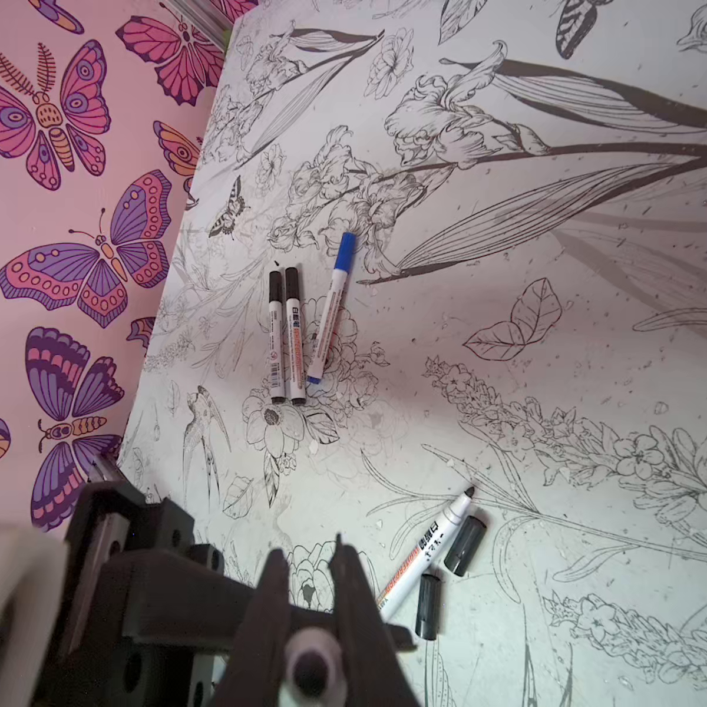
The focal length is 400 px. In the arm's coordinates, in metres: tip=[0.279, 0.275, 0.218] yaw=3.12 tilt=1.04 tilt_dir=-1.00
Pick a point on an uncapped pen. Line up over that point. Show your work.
Uncapped pen: pixel (426, 551)
Where the gripper would land: (304, 571)
Error right in the image ≈ -0.072 m (as if seen from straight overhead; perspective puts the point's pixel right of the landing spot)
Error up in the image ≈ -0.020 m (as if seen from straight overhead; perspective puts the point's pixel above the landing spot)
Image right, in the arm's axes = (cos(yaw), sin(yaw)) = (cos(3.12), sin(3.12)) = (-1.000, 0.022)
Image up, in the arm's axes = (-sin(yaw), cos(yaw)) = (-0.022, -1.000)
Move = error right · image right + error up · image up = -0.072 · (-1.000, 0.022) + (-0.020) · (-0.022, -1.000) = (0.072, 0.018) m
New position = tip + move = (0.279, 0.275) + (0.072, 0.018) = (0.351, 0.293) m
Length of the move = √(0.072² + 0.018²) = 0.074 m
Lined up already (within 0.02 m)? 0.074 ≥ 0.02, so no
